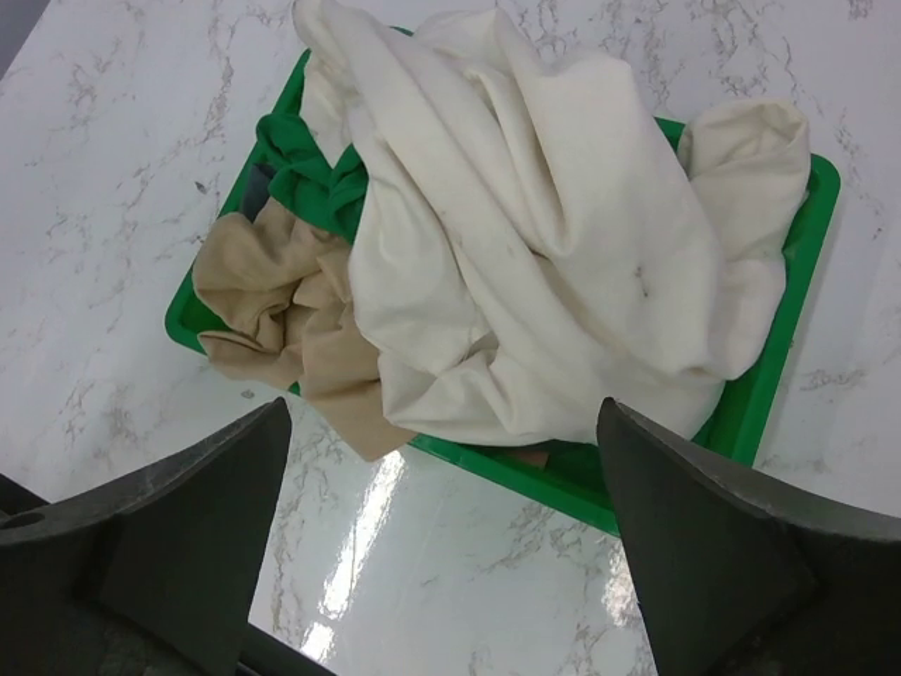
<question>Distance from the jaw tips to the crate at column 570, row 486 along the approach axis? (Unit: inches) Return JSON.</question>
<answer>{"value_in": 2.2}</answer>
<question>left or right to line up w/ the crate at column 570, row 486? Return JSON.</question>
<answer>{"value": "right"}</answer>
